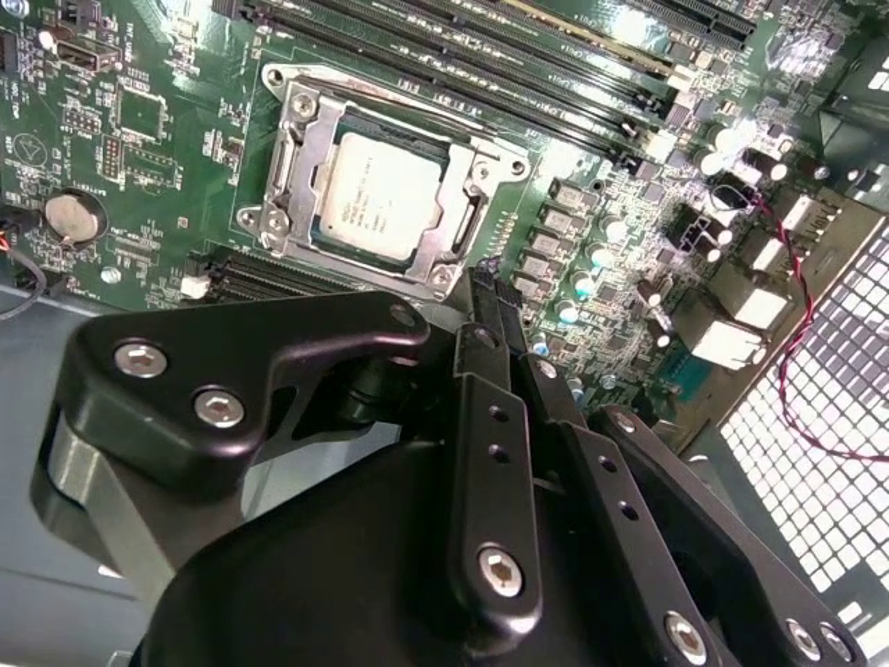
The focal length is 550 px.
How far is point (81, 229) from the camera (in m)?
0.220
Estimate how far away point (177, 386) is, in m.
0.071
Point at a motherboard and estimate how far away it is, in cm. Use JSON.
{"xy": [204, 152], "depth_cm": 20.9}
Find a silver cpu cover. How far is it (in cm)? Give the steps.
Position in the image: (378, 211)
Endpoints: (343, 275), (405, 94)
Size in pixels = sqrt((405 - 343)^2 + (275 - 94)^2) = 191 px
Real size: about 7.7 cm
Distance = focal length * real size / size in pixels = 550 * 7.7 / 191 = 22.2 cm
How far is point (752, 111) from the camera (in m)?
0.199
